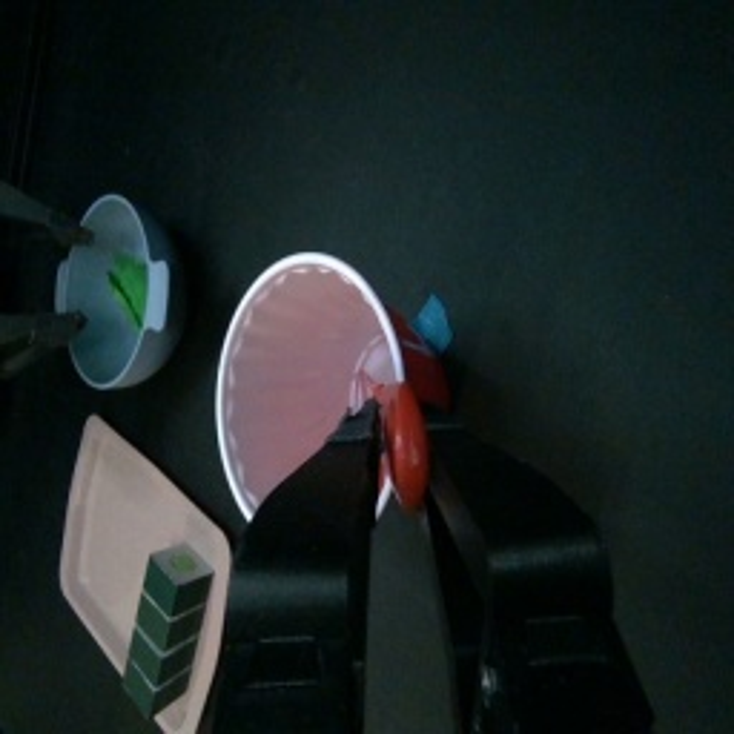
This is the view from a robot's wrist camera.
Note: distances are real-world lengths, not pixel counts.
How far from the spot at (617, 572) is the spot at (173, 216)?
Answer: Roughly 42.1 centimetres.
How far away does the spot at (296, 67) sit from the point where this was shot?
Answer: Its depth is about 35.7 centimetres.
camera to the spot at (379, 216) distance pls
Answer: About 30.9 centimetres.
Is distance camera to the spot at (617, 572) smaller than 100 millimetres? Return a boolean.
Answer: False
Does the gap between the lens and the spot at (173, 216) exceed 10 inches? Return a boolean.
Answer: True
